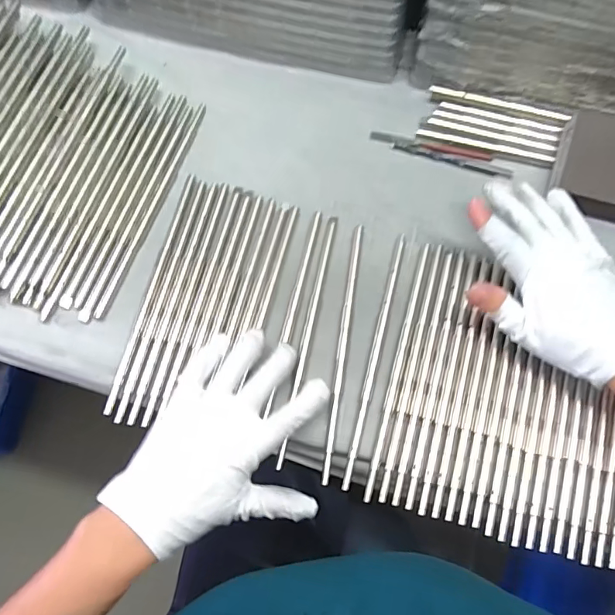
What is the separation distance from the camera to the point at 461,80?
1.503 feet

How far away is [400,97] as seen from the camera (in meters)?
0.47

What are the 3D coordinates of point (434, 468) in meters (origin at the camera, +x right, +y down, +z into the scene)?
(0.095, 0.122, 0.341)

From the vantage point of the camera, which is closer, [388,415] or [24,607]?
[24,607]

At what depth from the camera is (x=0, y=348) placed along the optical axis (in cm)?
38.1

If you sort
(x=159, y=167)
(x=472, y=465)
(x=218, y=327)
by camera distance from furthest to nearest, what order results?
(x=159, y=167) > (x=218, y=327) > (x=472, y=465)

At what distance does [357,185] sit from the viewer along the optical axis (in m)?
0.43

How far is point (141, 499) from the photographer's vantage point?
28.8 centimetres

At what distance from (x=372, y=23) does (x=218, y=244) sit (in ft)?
0.72

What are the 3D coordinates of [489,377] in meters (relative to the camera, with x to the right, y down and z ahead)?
(0.141, 0.057, 0.369)

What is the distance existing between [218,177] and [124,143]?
0.279 feet

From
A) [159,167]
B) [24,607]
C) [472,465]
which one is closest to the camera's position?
[24,607]

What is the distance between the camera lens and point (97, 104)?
17.74 inches

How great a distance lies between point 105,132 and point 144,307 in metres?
0.16

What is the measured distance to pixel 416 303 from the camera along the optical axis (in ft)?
1.29

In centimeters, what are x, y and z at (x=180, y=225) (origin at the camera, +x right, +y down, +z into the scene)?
(-10.6, -6.4, 41.9)

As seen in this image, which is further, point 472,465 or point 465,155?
point 465,155

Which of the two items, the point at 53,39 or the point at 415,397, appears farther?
the point at 53,39

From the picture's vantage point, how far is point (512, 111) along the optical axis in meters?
0.46

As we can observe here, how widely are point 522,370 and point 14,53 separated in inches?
19.57

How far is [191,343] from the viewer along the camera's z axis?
379 mm

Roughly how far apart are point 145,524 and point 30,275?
23.0 centimetres

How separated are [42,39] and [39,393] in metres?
1.00
